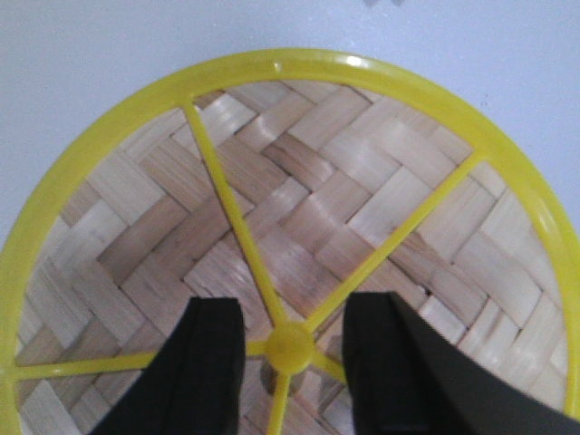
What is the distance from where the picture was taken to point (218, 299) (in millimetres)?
109

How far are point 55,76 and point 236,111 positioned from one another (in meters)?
0.226

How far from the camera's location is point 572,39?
339 mm

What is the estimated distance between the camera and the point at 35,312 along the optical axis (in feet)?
0.474

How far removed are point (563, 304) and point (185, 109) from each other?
15.1 cm

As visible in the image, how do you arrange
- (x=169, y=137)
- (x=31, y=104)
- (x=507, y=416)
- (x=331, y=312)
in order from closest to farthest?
1. (x=507, y=416)
2. (x=331, y=312)
3. (x=169, y=137)
4. (x=31, y=104)

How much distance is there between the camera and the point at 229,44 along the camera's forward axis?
0.335m

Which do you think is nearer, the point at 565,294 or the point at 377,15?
the point at 565,294

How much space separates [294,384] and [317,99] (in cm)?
10.3

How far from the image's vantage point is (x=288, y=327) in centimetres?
13.4

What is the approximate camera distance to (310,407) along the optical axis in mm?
134

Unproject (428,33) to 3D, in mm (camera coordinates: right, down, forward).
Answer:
(106, -131, 339)

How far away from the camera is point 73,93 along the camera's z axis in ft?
1.066

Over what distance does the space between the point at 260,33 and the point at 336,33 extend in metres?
0.057

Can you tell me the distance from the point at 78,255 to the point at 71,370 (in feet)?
0.118

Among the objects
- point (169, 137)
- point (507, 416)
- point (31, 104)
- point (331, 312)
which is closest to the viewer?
point (507, 416)

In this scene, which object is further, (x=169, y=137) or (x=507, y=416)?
(x=169, y=137)

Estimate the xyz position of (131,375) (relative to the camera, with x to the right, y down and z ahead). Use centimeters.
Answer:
(-4.7, 5.1, 13.7)

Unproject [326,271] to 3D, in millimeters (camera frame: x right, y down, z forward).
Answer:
(13, 21, 146)

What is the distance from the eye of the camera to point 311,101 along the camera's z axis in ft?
0.566

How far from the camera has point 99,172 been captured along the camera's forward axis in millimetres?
158

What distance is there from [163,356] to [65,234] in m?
0.084

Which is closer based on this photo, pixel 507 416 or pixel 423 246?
pixel 507 416
